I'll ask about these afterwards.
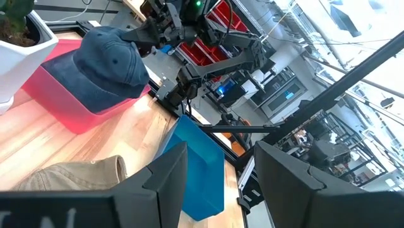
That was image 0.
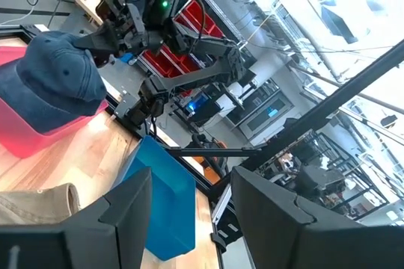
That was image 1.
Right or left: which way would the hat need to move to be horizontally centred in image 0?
Right

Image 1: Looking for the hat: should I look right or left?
Left

